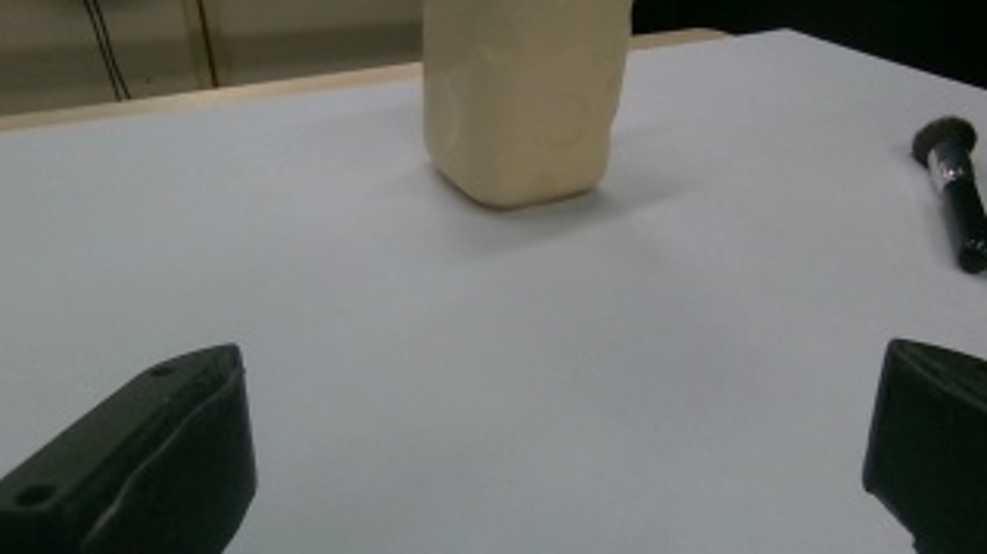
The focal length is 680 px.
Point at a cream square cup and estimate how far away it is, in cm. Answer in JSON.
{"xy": [527, 76], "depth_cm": 29.3}
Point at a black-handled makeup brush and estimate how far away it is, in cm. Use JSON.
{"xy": [957, 194], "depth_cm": 35.6}
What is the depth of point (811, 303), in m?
0.291
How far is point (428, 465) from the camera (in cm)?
20.6
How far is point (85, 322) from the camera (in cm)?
25.1
